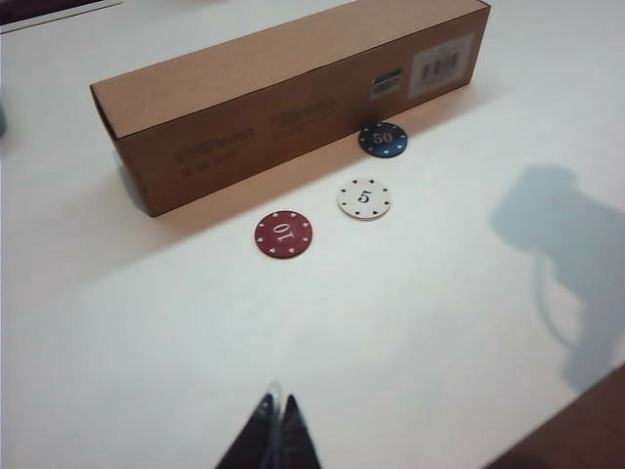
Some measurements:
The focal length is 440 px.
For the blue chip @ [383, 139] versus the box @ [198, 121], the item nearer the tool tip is the box.
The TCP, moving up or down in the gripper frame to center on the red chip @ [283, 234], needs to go 6 cm down.
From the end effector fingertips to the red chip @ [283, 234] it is 20 cm.
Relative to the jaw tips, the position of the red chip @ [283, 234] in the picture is higher.
